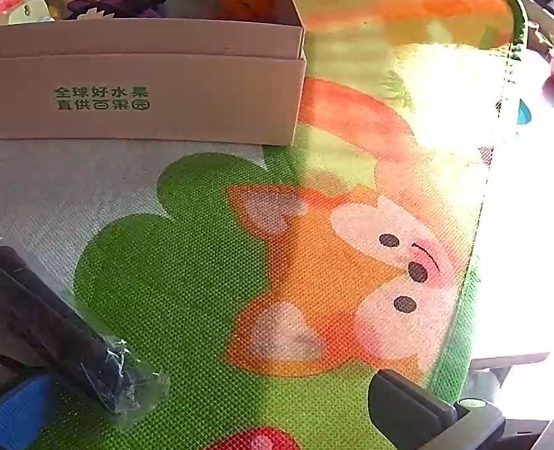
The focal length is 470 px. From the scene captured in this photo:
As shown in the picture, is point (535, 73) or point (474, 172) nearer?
point (474, 172)

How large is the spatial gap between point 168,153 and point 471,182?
16.3 centimetres

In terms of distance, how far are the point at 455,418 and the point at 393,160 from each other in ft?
0.61

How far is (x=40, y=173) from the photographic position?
0.22 metres

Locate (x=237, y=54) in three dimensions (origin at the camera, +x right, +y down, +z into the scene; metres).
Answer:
(-0.017, -0.080, 0.214)

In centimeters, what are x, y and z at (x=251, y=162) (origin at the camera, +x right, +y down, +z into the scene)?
(-1.2, -3.2, 24.2)

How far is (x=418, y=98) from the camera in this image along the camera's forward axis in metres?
0.31

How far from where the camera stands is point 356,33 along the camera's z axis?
36.2 cm

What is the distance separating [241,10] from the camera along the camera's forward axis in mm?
327

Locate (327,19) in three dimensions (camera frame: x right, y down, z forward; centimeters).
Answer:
(4.6, -17.1, 37.4)

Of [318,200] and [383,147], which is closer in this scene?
[318,200]

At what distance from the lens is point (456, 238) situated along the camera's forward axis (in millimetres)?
218

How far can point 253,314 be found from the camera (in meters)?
0.18

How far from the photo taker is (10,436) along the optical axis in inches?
3.47

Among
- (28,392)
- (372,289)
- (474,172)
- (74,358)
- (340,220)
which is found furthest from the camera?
(474,172)

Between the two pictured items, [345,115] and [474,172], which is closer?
[474,172]

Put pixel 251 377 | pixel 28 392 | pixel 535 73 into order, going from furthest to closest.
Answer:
pixel 535 73 → pixel 251 377 → pixel 28 392

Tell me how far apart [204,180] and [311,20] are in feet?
0.72

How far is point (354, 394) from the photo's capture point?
15.6 cm

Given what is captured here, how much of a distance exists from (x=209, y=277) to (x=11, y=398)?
0.10m

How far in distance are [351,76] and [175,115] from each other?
0.15 m

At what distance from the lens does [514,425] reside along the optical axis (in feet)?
0.27

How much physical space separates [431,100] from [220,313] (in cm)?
21.5
